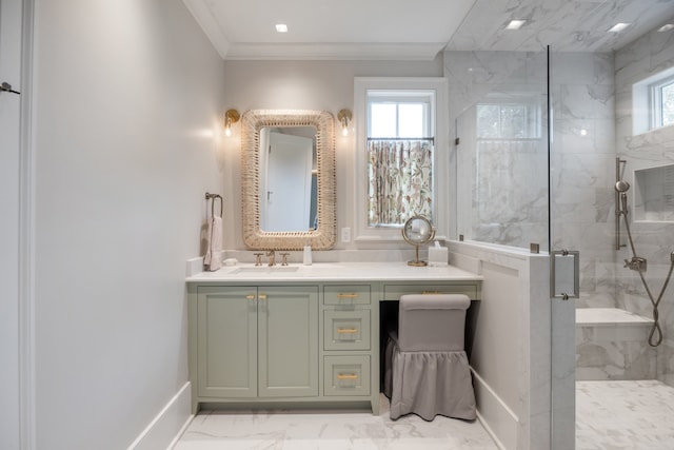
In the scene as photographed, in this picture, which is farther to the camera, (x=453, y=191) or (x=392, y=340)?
(x=453, y=191)

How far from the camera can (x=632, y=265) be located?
1.33 m

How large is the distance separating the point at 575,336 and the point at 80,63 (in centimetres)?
225

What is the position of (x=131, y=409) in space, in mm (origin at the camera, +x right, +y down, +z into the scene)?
(-878, 786, 1405)

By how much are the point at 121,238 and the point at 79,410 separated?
0.62 m

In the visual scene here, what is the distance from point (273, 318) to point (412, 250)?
4.10ft

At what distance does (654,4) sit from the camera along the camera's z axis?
1227 millimetres

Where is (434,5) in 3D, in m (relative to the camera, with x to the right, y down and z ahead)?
(0.62, -1.38, 2.08)

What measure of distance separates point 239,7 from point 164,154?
1121mm

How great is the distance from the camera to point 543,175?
1.56m

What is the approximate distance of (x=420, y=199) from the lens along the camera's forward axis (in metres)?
2.64

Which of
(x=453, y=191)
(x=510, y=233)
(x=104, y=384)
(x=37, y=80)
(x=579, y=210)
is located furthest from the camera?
(x=453, y=191)

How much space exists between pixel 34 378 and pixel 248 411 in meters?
1.37

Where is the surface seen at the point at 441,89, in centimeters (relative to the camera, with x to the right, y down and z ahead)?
(84, -108, 263)

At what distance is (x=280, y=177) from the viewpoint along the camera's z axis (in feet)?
8.58

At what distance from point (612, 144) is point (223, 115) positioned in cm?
243

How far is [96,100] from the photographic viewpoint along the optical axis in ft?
3.94

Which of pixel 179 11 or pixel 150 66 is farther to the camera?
pixel 179 11

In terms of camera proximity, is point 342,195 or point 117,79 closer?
point 117,79

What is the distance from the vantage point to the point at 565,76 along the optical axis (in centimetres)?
151

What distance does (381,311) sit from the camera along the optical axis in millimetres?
2559

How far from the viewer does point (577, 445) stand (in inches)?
58.8

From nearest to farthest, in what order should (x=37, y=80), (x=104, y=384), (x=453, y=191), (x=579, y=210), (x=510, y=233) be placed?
(x=37, y=80)
(x=104, y=384)
(x=579, y=210)
(x=510, y=233)
(x=453, y=191)
